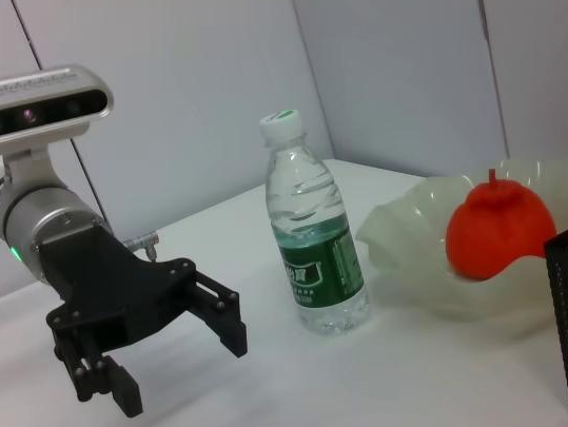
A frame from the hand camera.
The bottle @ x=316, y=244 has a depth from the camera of 48.0 centimetres.
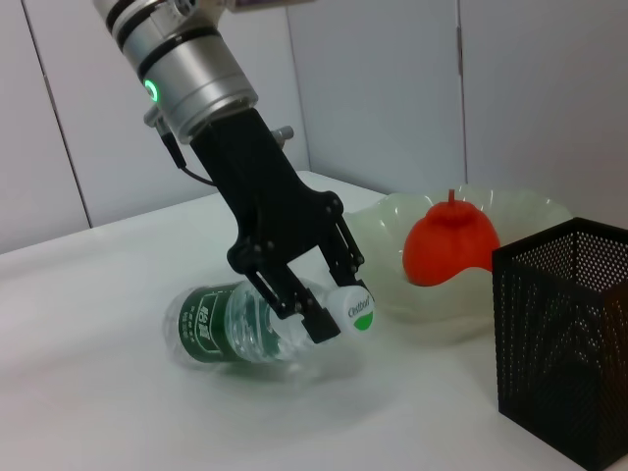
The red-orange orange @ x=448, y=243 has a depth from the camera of 51.4 centimetres.
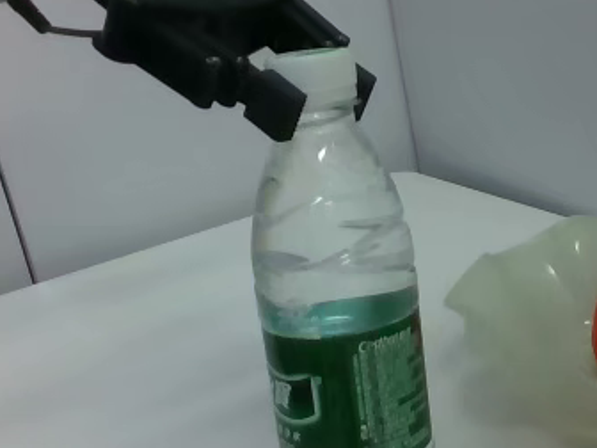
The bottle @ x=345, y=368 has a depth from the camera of 39.8 centimetres.
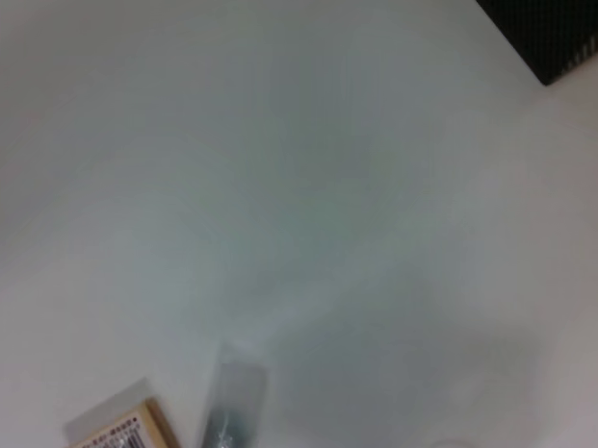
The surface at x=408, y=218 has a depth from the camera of 20.2 centimetres.
